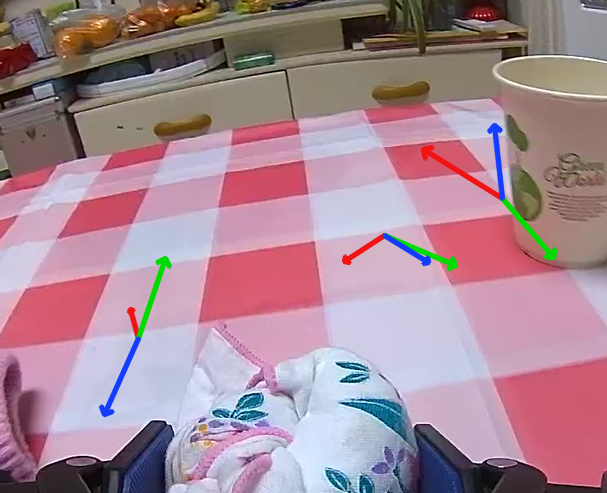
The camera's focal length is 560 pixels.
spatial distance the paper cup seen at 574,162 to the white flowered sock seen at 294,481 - 164 millimetres
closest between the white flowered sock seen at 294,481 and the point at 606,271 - the white flowered sock seen at 294,481
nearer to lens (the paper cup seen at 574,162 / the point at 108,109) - the paper cup seen at 574,162
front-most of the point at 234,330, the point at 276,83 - the point at 234,330
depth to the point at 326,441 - 102 millimetres
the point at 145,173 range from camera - 395 millimetres
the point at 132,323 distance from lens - 235 millimetres
